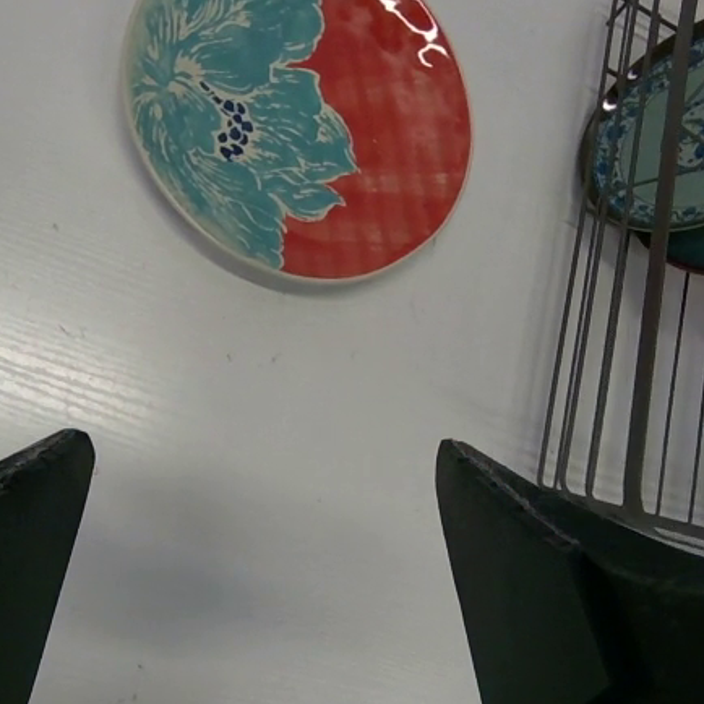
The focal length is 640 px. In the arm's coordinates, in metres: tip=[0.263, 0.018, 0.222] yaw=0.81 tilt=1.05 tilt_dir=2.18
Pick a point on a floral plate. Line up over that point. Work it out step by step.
Floral plate: at (297, 112)
Where the gripper would land: (148, 457)
Offset right in the picture ~ 0.076 m
Offset up in the picture ~ 0.204 m
Picture right, in the arm's axes = (cos(yaw), sin(yaw)) = (cos(0.81), sin(0.81)) = (0.689, 0.724)
Picture up, in the arm's axes = (-sin(yaw), cos(yaw)) = (-0.724, 0.689)
Move = offset right * picture right + offset up * picture up = 0.076 * (0.689, 0.724) + 0.204 * (-0.724, 0.689) = (-0.095, 0.196) m
New position = tip + move = (0.263, 0.018) + (-0.095, 0.196) = (0.168, 0.214) m
Length of the move = sqrt((-0.095)**2 + 0.196**2) = 0.218 m
Lined up before moving (within 0.02 m)? 0.218 >= 0.02, so no
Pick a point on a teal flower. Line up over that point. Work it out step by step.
Teal flower: at (244, 141)
Where the gripper would land: (148, 457)
Offset right in the picture ~ 0.045 m
Offset up in the picture ~ 0.179 m
Picture right, in the arm's axes = (cos(yaw), sin(yaw)) = (cos(0.81), sin(0.81)) = (0.689, 0.724)
Picture up, in the arm's axes = (-sin(yaw), cos(yaw)) = (-0.724, 0.689)
Move = offset right * picture right + offset up * picture up = 0.045 * (0.689, 0.724) + 0.179 * (-0.724, 0.689) = (-0.099, 0.156) m
New position = tip + move = (0.263, 0.018) + (-0.099, 0.156) = (0.164, 0.174) m
Length of the move = sqrt((-0.099)**2 + 0.156**2) = 0.185 m
Lined up before moving (within 0.02 m)? 0.185 >= 0.02, so no
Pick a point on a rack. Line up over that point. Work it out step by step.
Rack: at (695, 450)
Where the gripper would land: (148, 457)
Offset right in the picture ~ 0.399 m
Offset up in the picture ~ 0.010 m
Picture right, in the arm's axes = (cos(yaw), sin(yaw)) = (cos(0.81), sin(0.81)) = (0.689, 0.724)
Picture up, in the arm's axes = (-sin(yaw), cos(yaw)) = (-0.724, 0.689)
Move = offset right * picture right + offset up * picture up = 0.399 * (0.689, 0.724) + 0.010 * (-0.724, 0.689) = (0.268, 0.296) m
New position = tip + move = (0.263, 0.018) + (0.268, 0.296) = (0.531, 0.314) m
Length of the move = sqrt(0.268**2 + 0.296**2) = 0.399 m
Lined up before moving (within 0.02 m)? 0.399 >= 0.02, so no
